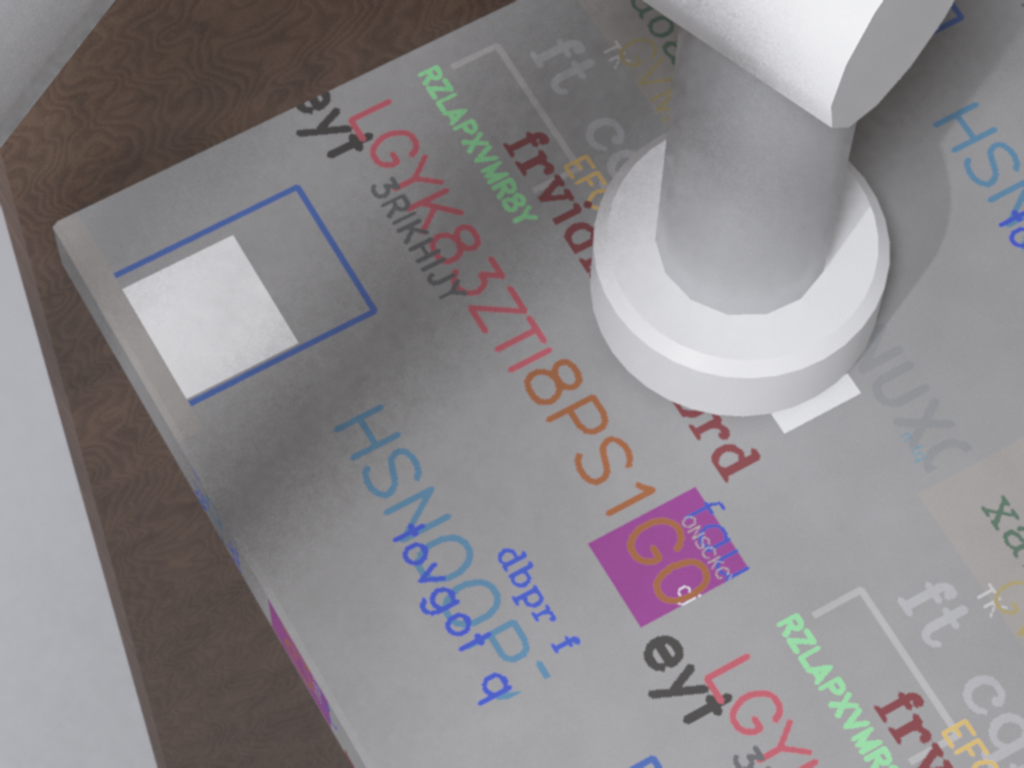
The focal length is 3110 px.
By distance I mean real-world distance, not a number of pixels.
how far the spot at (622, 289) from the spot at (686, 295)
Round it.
2 centimeters.
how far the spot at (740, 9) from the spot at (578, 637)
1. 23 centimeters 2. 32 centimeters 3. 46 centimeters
1
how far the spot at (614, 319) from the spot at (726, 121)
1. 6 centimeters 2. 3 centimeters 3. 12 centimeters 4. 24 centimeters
3
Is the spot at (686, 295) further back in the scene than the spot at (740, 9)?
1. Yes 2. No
1
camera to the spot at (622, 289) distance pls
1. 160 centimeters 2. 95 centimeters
2
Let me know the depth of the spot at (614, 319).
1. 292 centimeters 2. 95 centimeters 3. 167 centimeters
2
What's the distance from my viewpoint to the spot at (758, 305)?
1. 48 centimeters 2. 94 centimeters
2
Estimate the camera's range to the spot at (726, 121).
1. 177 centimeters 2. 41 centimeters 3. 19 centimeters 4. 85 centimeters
4
